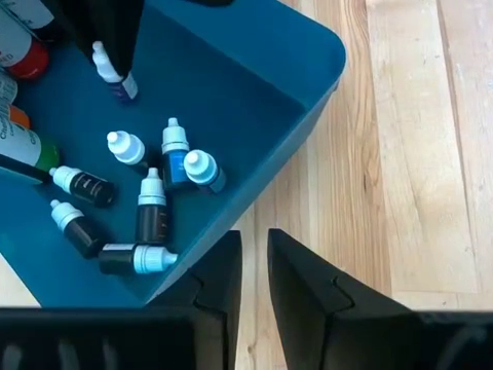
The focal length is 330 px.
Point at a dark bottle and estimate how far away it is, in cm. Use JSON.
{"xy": [152, 230], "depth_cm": 20.2}
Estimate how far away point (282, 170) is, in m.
0.21
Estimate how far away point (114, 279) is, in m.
0.21
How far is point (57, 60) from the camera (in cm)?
27.0
